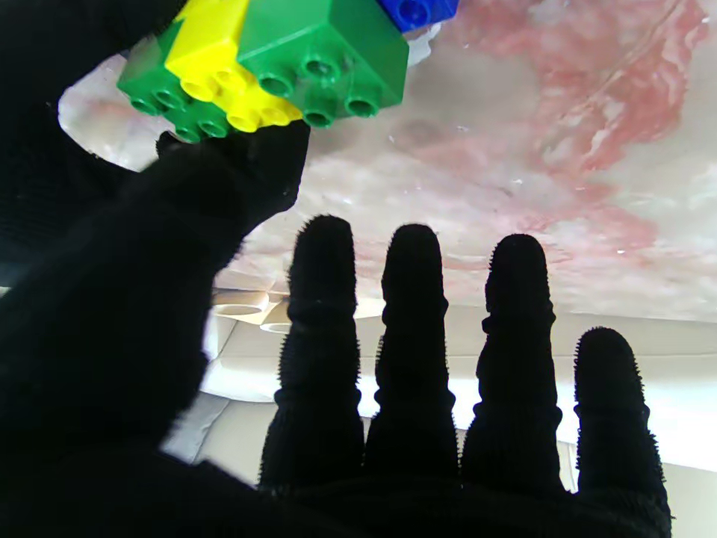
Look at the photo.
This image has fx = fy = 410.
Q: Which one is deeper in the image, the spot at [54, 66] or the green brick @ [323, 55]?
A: The spot at [54, 66], I'd say.
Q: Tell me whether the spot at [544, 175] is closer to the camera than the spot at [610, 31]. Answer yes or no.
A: no
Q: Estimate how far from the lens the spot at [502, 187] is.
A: Depth: 22 centimetres.
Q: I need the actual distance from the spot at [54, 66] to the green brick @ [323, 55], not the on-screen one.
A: About 9 centimetres.
